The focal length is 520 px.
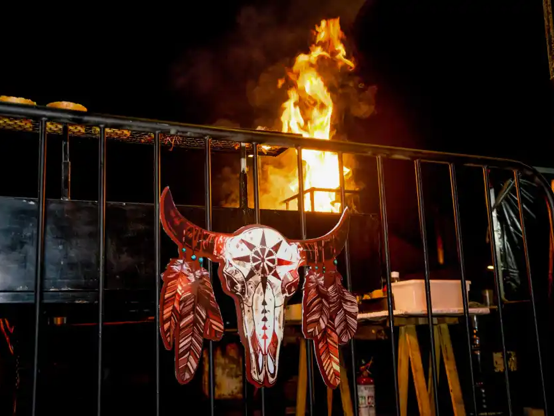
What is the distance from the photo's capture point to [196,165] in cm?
734

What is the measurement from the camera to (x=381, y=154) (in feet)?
8.75

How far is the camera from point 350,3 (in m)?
9.08

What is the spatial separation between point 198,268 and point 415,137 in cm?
723

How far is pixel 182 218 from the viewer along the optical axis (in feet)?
6.97

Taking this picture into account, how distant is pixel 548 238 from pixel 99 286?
478cm

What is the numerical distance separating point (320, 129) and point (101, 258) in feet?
22.2

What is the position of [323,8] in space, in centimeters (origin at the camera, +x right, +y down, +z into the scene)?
(81, -351, 910)

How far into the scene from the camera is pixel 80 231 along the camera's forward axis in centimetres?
309

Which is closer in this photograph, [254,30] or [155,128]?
[155,128]

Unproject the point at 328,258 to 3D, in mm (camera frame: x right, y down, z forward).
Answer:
(235, 232, 2365)

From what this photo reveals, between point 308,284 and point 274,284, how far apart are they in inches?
6.7

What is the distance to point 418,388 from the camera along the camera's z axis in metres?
3.76

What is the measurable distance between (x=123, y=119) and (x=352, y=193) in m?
5.03

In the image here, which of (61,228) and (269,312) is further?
(61,228)

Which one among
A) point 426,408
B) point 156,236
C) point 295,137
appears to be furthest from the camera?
point 426,408

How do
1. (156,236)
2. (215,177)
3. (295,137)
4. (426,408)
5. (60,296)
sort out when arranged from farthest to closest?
1. (215,177)
2. (426,408)
3. (60,296)
4. (295,137)
5. (156,236)

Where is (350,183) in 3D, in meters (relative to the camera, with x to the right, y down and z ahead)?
(1.20, -0.39, 8.43)

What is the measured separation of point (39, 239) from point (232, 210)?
5.97ft

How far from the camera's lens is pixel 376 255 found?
4120mm

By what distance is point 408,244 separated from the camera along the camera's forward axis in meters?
9.16

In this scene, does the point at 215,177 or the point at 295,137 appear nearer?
the point at 295,137

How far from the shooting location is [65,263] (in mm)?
3030
